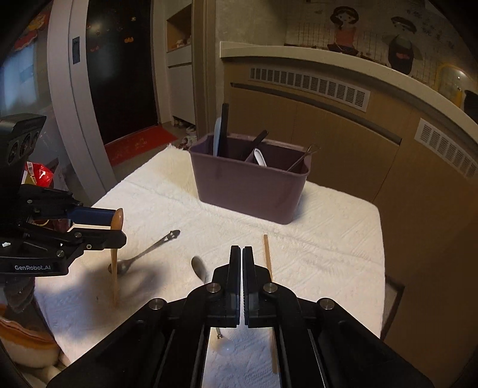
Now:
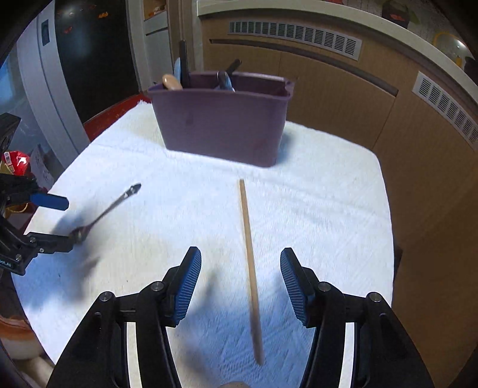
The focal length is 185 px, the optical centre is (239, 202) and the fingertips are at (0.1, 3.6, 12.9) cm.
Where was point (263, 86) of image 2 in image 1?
[285, 155]
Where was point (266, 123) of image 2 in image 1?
[287, 190]
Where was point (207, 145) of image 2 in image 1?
[237, 203]
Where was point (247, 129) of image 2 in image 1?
[273, 195]
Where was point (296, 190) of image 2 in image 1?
[308, 244]
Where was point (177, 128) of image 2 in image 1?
[212, 187]
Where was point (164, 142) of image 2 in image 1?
[198, 194]
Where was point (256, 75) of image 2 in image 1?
[280, 143]
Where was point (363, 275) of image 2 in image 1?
[356, 309]
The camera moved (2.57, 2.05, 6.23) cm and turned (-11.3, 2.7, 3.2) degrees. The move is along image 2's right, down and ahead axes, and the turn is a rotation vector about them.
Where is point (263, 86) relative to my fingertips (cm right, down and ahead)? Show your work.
Same point in image 1: (285, 155)
Lens distortion: too large to triangulate
Estimated depth ≈ 22.0 cm
Right of the camera ≈ 3.2 cm
Down from the camera ≈ -16.3 cm
Offset = (right, down, depth) - fingertips = (3.2, -16.3, 22.0) - (0.1, 3.6, 12.9) = (3.1, -19.9, 9.1) cm
Between the fingers? no
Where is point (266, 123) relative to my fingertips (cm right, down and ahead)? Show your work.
Same point in image 1: (287, 190)
Lens distortion: too large to triangulate
Estimated depth ≈ 19.4 cm
Right of the camera ≈ 3.0 cm
Down from the camera ≈ -9.0 cm
Offset = (right, down, depth) - fingertips = (3.0, -9.0, 19.4) - (0.1, 3.6, 12.9) = (2.9, -12.6, 6.5) cm
Between the fingers? no
